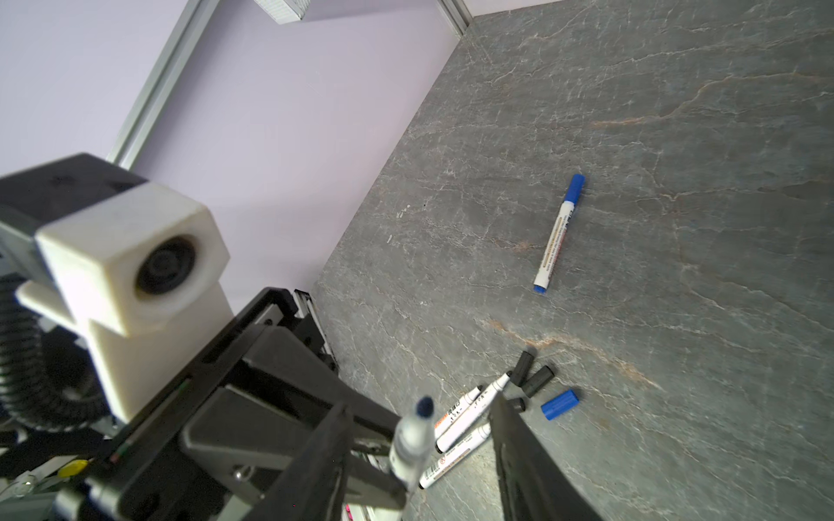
To reach the horizontal middle of the picture, the capped blue pen near column 560, row 235 must slide left.
The horizontal direction the capped blue pen near column 560, row 235 must move in the image to reach the blue-tipped pen near column 408, row 444 is left.
The capped blue pen near column 560, row 235 is the target; the vertical direction the blue-tipped pen near column 408, row 444 needs to travel in the image is up.
